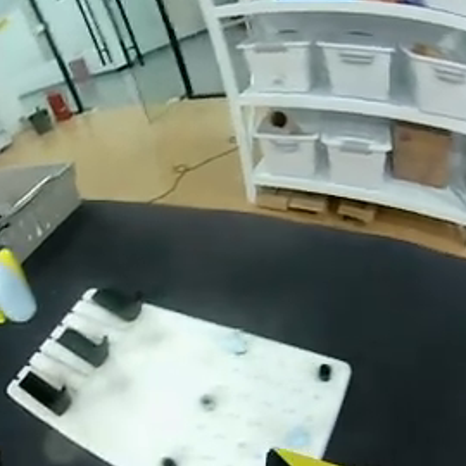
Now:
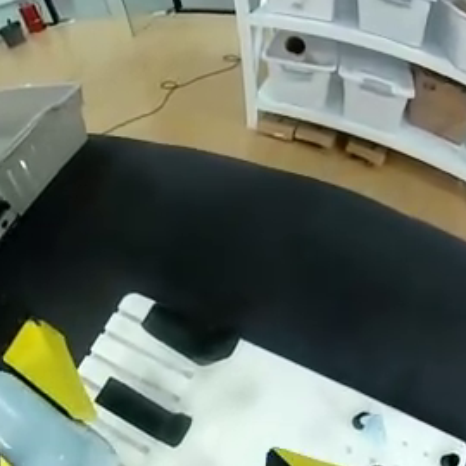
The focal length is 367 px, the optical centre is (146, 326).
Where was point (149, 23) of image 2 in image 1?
[164, 110]
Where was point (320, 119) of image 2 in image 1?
[311, 187]
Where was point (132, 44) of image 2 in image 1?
[148, 130]
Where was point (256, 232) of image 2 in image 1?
[181, 248]
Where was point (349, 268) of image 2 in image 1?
[245, 261]
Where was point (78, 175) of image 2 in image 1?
[71, 226]
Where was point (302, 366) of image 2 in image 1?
[200, 322]
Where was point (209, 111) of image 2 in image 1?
[215, 190]
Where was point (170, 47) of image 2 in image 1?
[181, 132]
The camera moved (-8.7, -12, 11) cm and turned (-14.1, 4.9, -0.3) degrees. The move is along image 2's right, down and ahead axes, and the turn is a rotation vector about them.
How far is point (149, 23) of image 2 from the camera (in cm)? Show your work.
In image 1: (164, 110)
Lens distortion: too large to triangulate
Depth ≈ 243.5 cm
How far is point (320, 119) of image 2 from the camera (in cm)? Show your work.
In image 1: (311, 187)
Lens distortion: too large to triangulate
Depth ≈ 122.4 cm
